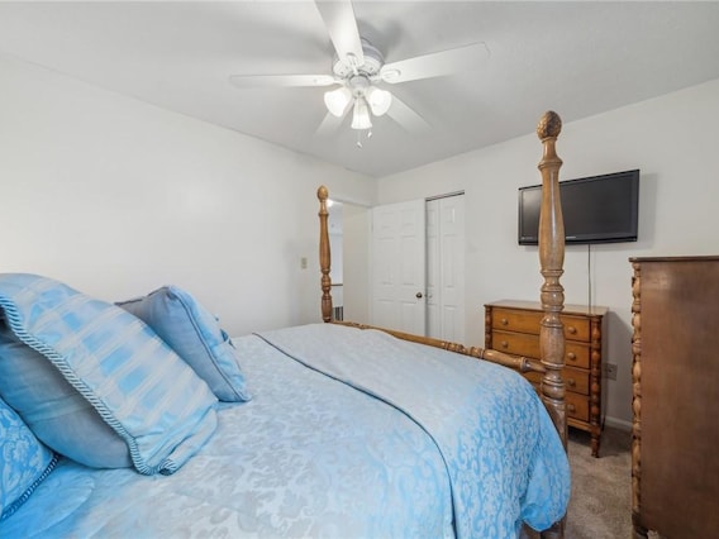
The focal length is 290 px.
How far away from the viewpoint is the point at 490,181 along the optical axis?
9.52ft

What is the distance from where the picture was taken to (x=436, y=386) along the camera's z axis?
0.99 meters

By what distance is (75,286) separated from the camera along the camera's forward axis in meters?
1.98

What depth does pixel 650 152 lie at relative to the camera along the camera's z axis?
6.61 feet

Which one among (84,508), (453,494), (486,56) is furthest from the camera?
(486,56)

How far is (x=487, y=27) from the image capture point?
1425mm

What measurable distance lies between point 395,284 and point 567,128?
7.58 ft

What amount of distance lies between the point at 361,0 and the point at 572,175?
2156 millimetres

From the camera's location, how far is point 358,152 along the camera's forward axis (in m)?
3.12

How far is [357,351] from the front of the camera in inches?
57.0

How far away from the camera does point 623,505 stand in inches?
57.3

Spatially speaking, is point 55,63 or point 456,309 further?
point 456,309

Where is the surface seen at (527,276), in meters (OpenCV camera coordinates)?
(1.61, 0.07, 2.65)

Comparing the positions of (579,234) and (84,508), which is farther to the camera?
(579,234)

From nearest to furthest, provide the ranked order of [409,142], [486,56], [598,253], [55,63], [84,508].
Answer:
[84,508], [486,56], [55,63], [598,253], [409,142]

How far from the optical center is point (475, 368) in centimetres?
115

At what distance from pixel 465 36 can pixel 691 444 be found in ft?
6.98

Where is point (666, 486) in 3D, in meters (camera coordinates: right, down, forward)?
(1.30, 0.92, 1.14)

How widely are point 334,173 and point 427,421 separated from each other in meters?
3.17

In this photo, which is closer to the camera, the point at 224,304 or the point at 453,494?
the point at 453,494

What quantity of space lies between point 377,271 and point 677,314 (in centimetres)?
296

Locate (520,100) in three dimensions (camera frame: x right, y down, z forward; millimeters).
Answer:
(1198, -1244, 2049)

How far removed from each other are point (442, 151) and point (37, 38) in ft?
9.79
